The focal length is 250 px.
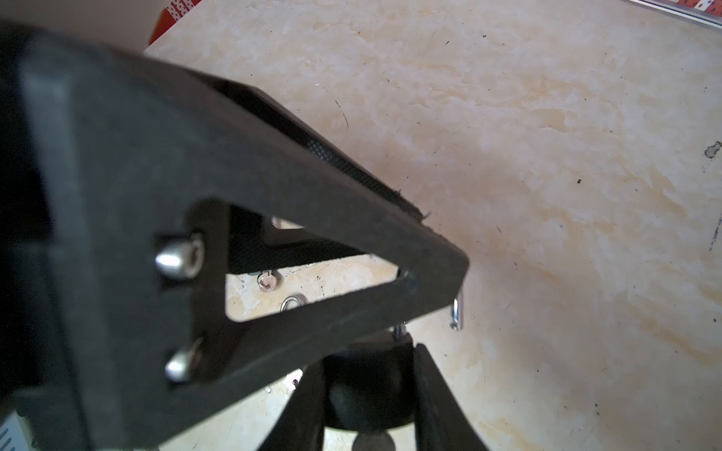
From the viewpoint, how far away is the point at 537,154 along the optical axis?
0.904 ft

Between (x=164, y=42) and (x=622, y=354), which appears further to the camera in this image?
(x=164, y=42)

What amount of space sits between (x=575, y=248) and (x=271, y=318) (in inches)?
11.20

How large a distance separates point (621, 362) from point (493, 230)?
0.454 feet

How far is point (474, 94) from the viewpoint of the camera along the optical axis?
31.1 cm

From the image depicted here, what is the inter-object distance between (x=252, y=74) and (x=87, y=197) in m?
0.426

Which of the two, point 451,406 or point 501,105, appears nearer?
point 451,406

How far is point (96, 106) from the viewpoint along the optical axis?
0.094 feet

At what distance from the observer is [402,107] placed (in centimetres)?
32.1

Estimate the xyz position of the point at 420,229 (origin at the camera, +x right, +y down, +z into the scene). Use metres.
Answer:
(0.013, 0.002, 0.061)

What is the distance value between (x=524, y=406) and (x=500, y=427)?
0.084ft

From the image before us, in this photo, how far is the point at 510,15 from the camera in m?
0.342

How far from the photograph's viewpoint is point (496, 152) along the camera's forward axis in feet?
0.929

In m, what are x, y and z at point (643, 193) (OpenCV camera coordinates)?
(0.272, -0.025, 0.247)

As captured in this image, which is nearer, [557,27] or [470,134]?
[470,134]

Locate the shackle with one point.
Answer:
(457, 312)

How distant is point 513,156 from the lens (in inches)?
10.97

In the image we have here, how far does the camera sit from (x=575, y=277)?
0.233 metres
